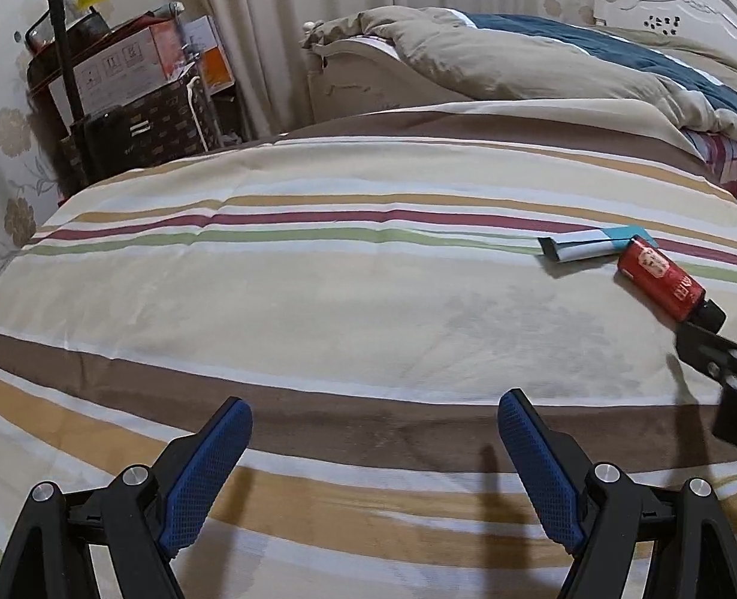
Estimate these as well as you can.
What is the depth value of the bottle at pixel (663, 274) in centimetres? Leave out the unit.
14.4

What is the depth value of the bedspread at pixel (309, 307) in centimetres? Leave out the unit.
17.6

What is the depth value of point (226, 93) in centimetres? Leave out the unit.
141.6

What is the depth value of point (395, 458) in centimetres? Leave out the unit.
12.3

What is the depth value of point (399, 342) in centimetres? Leave out the unit.
15.7

What is the depth value of the basket at pixel (129, 98) in centimetres? Leave out the unit.
69.9

